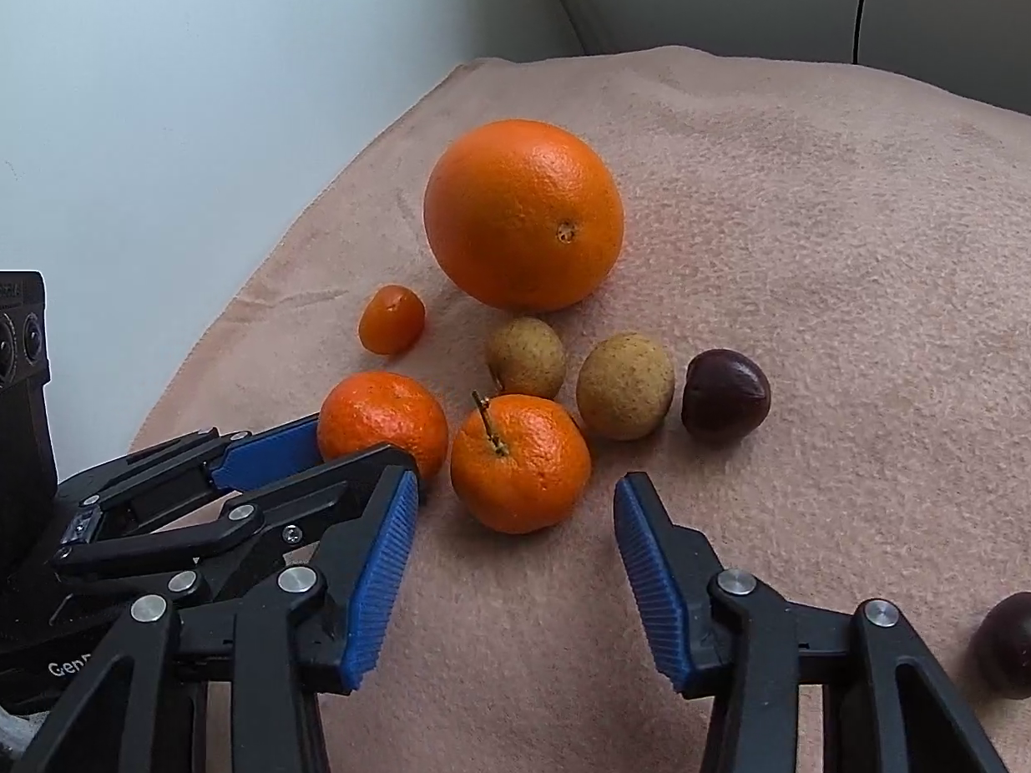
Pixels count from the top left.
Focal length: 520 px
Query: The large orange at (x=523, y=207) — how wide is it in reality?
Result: 6.4 cm
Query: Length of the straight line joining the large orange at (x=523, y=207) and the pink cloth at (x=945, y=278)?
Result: 13.2 cm
